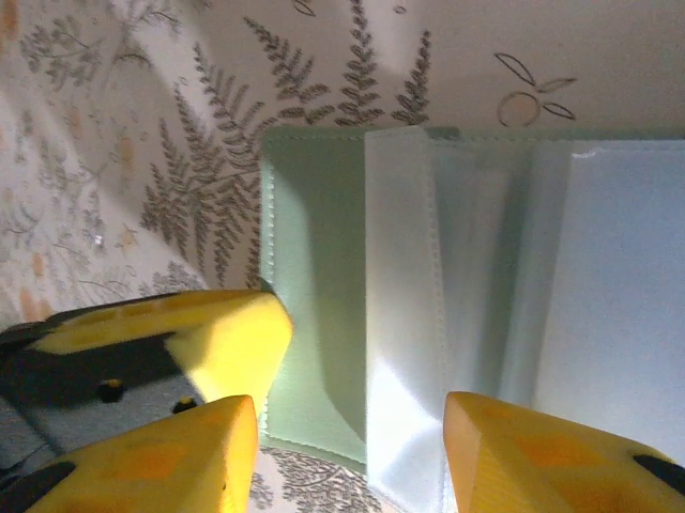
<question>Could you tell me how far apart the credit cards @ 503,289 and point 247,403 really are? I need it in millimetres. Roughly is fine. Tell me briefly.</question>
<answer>Point 247,403 lies at a distance from the credit cards @ 503,289 of about 62 millimetres.</answer>
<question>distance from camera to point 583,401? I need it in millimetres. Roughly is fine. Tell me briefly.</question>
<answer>Point 583,401 sits 92 millimetres from the camera.</answer>
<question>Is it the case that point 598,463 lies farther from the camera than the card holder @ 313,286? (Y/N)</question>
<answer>N</answer>
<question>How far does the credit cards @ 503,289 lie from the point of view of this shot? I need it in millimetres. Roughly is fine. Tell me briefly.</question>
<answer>The credit cards @ 503,289 sits 96 millimetres from the camera.</answer>
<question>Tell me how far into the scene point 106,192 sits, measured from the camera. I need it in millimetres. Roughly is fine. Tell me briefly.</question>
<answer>In camera coordinates, point 106,192 has a depth of 218 millimetres.</answer>
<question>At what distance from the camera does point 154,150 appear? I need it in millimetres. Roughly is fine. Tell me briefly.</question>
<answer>From the viewpoint of this photo, point 154,150 is 183 millimetres away.</answer>
